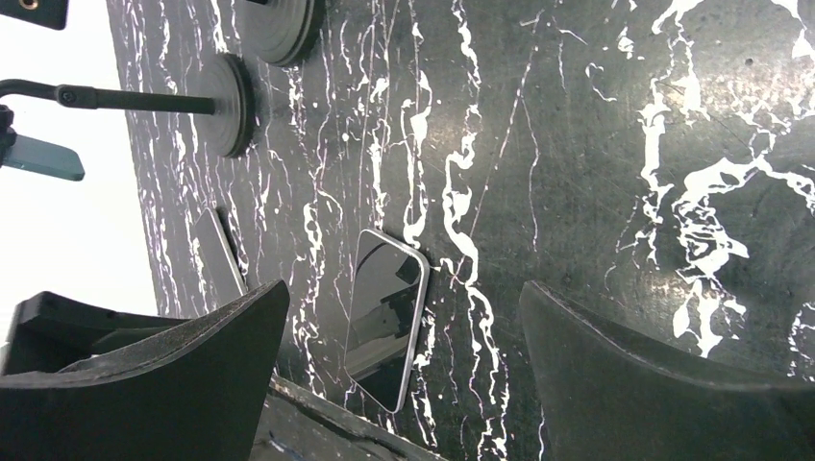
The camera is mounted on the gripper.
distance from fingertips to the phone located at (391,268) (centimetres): 17.6
